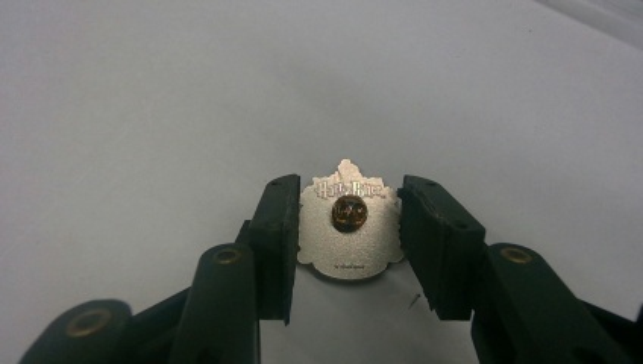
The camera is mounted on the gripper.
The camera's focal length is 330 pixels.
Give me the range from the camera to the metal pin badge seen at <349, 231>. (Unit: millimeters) 91 millimetres
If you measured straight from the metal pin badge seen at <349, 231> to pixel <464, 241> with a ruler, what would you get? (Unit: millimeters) 32 millimetres
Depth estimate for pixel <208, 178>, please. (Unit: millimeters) 119 millimetres
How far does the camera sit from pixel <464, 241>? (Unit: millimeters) 67 millimetres
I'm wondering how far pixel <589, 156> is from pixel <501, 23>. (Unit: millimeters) 63 millimetres
